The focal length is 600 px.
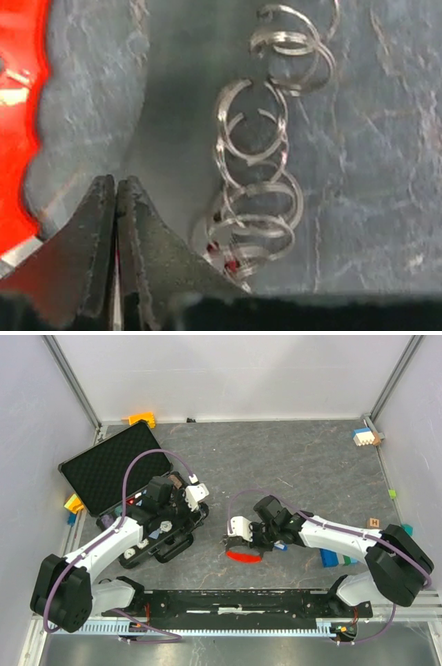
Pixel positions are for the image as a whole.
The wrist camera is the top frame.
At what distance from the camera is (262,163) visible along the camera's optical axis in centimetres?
18.3

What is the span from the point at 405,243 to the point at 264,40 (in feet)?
0.271

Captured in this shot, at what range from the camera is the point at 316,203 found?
7.57 inches

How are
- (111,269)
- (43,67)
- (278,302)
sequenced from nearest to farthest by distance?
(278,302)
(111,269)
(43,67)

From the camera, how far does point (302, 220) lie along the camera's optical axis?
193mm

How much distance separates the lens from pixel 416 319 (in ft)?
0.117

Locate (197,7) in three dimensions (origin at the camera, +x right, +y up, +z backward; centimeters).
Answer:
(-0.7, 4.4, -16.3)

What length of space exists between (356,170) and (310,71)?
0.036 meters

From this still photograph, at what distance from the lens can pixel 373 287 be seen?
0.207 metres

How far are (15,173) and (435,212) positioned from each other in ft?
0.431

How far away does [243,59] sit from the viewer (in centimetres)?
17.1

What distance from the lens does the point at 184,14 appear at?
6.42 inches

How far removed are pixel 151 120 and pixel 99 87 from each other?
1.8cm

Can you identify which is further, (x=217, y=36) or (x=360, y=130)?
(x=360, y=130)

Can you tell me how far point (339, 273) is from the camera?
7.97 inches

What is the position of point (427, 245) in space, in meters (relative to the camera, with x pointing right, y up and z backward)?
(0.065, -0.025, -0.206)

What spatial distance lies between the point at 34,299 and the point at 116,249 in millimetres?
30

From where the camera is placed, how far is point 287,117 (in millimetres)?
181

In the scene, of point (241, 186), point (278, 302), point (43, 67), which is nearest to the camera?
point (278, 302)

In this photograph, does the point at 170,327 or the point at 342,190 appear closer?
the point at 170,327

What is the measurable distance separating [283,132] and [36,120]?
0.073 metres

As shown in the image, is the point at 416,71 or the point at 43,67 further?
the point at 416,71

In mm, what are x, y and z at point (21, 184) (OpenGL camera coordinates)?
(-58, -6, -168)
